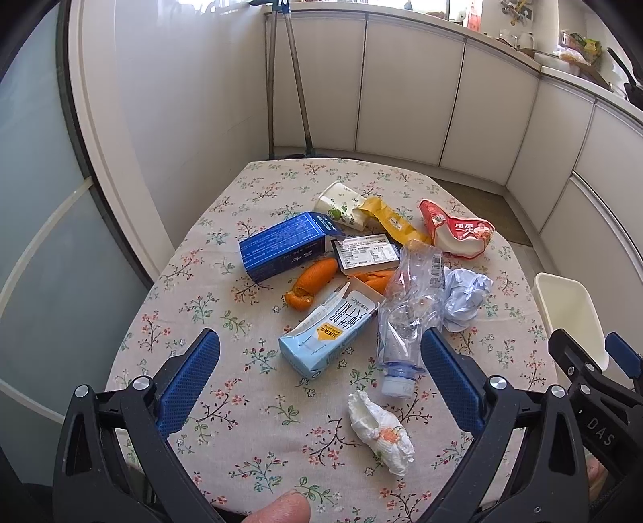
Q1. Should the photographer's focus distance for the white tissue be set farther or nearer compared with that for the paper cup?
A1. Nearer

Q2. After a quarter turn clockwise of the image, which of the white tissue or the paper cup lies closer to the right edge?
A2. The paper cup

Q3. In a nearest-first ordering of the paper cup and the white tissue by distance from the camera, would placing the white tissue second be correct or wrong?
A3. Wrong

